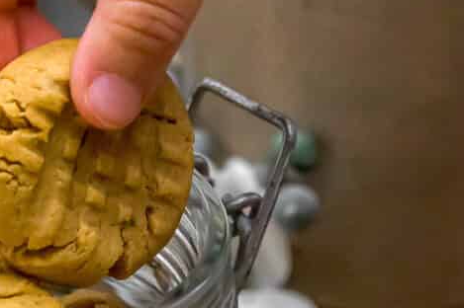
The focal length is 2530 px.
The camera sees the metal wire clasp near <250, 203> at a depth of 19.0 inches.
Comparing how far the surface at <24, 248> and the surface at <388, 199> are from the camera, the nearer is the surface at <24, 248>.
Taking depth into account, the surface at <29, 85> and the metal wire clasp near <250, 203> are 2.7 inches apart.
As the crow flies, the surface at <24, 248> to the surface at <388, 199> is 7.1 inches.
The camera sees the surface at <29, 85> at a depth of 16.9 inches.
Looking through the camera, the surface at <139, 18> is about 16.6 inches away.
